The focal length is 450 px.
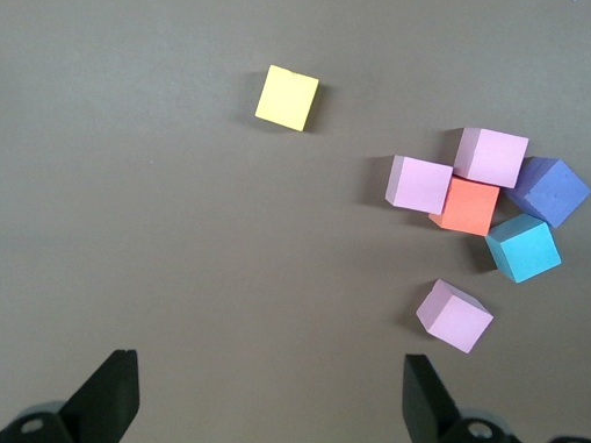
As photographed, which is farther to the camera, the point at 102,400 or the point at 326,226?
the point at 326,226

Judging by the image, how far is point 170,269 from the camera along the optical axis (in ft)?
2.081

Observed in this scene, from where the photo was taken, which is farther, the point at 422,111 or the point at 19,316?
the point at 19,316

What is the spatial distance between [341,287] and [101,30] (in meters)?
0.465

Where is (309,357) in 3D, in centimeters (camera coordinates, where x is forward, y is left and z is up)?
(65.7, -2.0, -19.6)

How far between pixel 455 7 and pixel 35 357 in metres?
0.759

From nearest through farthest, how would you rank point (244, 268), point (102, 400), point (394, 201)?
point (102, 400) < point (394, 201) < point (244, 268)

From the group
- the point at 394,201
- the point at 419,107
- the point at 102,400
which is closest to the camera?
the point at 102,400

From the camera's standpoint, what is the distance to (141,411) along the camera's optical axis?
2.238ft

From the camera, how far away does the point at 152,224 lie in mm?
622

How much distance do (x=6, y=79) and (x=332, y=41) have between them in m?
0.431

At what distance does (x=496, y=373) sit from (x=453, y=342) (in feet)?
0.428

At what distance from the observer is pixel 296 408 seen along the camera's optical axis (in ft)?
2.212

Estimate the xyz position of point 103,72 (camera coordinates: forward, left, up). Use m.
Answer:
(0.580, 0.250, 0.194)

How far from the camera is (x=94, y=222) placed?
0.623 meters

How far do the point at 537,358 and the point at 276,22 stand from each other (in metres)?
0.589

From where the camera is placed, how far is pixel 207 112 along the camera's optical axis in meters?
0.587

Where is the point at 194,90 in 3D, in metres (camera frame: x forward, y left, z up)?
(0.582, 0.132, 0.171)

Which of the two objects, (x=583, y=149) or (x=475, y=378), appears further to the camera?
(x=475, y=378)

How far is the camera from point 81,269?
638 mm

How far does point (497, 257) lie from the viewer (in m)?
0.594

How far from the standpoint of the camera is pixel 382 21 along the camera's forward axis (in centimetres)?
55.8

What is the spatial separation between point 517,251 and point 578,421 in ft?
1.030
